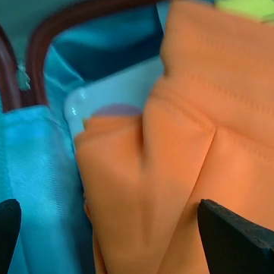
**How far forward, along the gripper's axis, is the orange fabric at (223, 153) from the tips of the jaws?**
2.9 cm in the pointing direction.

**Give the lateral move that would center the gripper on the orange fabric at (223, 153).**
Just about 6.3 cm to the right.

